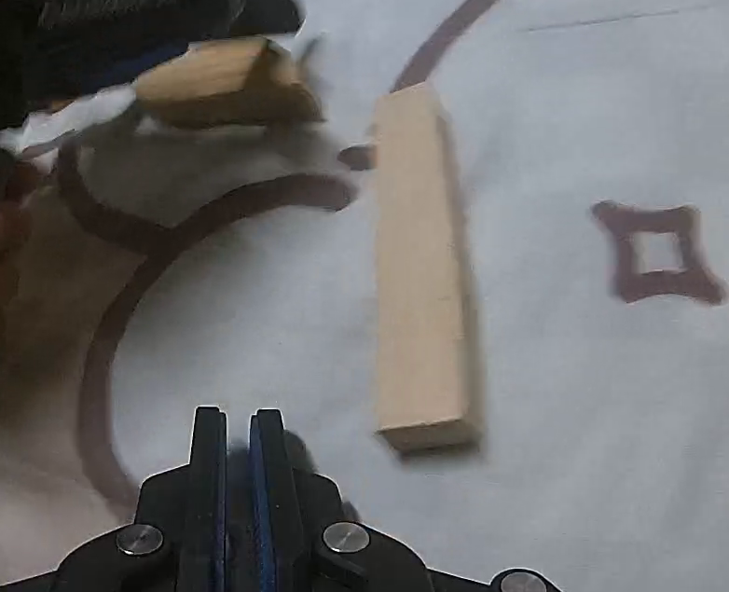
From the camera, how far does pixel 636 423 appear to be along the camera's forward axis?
0.308 ft

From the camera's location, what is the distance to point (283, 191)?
6.14 inches

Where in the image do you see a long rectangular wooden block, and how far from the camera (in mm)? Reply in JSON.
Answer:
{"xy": [419, 282], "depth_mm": 119}

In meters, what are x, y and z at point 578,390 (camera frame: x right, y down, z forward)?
(0.040, 0.017, 0.101)

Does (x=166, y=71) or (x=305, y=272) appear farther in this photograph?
(x=166, y=71)

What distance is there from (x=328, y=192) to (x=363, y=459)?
0.072 m

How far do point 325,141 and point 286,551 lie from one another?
4.63 inches

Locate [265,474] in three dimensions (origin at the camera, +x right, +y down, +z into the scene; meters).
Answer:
(-0.016, 0.030, 0.092)

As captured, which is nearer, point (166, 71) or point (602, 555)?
point (602, 555)

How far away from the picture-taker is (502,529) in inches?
3.65

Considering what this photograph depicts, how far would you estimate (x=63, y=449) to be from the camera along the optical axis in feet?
0.412

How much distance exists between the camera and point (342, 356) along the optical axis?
116 millimetres

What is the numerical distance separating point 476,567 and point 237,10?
0.151 meters

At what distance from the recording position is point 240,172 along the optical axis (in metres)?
0.166

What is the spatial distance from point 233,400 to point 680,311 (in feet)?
0.311

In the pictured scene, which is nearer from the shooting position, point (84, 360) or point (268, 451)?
point (268, 451)

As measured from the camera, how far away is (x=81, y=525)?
0.368ft

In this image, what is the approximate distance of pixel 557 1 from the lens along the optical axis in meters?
0.158
